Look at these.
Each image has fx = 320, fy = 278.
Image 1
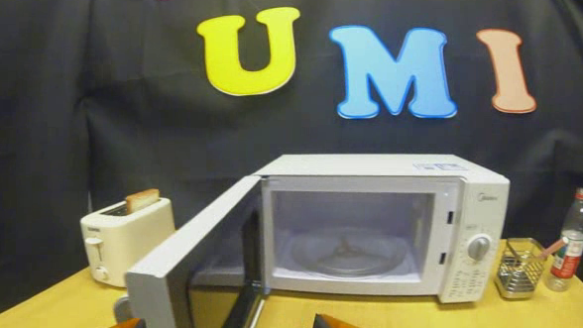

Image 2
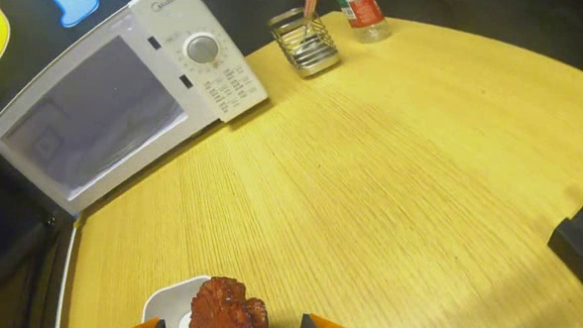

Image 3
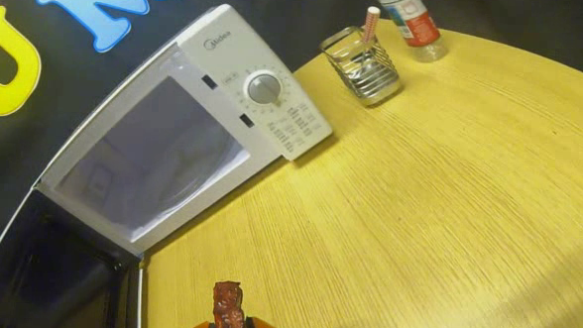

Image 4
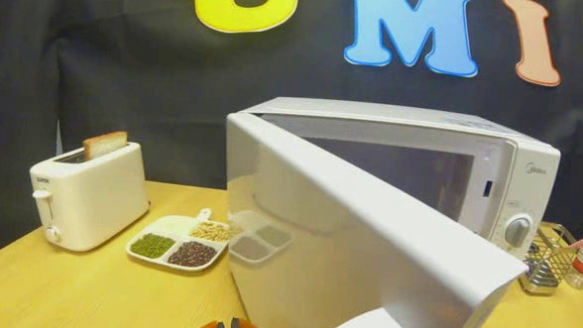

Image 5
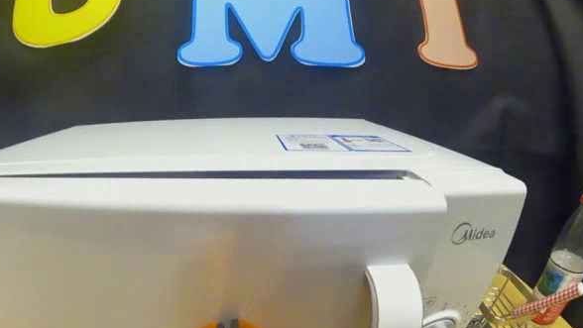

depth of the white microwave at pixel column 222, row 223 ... 11.5 cm
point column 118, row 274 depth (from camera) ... 11.8 cm
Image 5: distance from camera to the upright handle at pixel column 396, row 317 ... 10.8 cm
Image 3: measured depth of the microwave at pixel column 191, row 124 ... 41.2 cm
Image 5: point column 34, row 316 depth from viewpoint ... 12.4 cm
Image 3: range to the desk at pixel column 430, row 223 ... 27.4 cm
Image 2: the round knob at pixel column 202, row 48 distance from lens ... 36.3 cm
